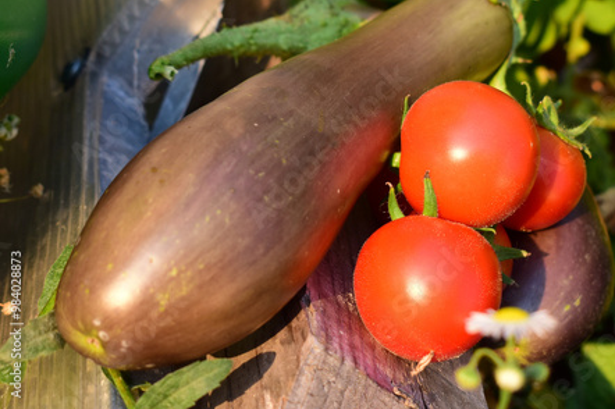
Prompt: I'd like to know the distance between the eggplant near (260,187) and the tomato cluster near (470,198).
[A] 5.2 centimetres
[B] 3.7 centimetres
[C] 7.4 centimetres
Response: [C] 7.4 centimetres

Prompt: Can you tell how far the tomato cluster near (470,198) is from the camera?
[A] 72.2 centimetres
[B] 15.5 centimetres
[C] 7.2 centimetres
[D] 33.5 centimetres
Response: [D] 33.5 centimetres

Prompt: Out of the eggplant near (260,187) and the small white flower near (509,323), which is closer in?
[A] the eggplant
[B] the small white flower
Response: [B] the small white flower

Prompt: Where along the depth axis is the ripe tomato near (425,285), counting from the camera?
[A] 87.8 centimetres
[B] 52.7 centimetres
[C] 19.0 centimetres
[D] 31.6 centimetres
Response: [D] 31.6 centimetres

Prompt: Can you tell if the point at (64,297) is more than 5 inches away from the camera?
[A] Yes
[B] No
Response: [A] Yes

